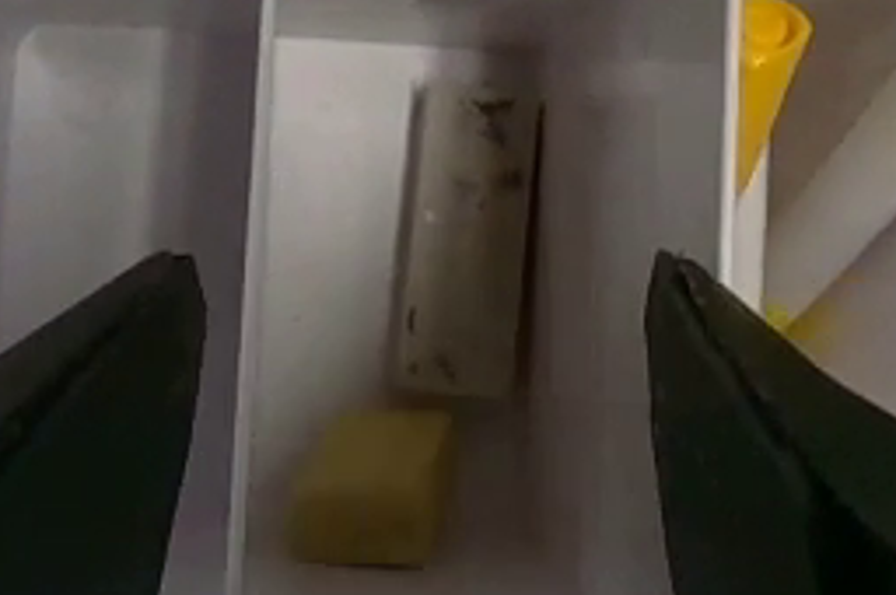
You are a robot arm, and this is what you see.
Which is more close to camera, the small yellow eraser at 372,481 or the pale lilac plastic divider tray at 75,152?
The small yellow eraser.
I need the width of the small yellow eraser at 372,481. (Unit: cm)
2.5 cm.
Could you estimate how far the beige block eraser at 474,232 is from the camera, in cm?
24.8 cm.
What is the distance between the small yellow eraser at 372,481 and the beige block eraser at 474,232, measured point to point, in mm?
53 mm.
